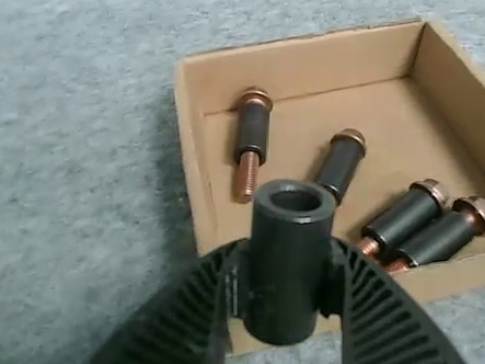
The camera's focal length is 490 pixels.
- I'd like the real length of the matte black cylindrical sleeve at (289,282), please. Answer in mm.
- approx. 39 mm
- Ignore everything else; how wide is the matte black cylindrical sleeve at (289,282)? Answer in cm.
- approx. 1.8 cm
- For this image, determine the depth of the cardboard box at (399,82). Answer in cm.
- approx. 31.3 cm
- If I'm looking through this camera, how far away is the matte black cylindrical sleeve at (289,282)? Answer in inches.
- approx. 4.4 in
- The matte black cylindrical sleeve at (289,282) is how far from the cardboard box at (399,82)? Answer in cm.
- approx. 22.2 cm
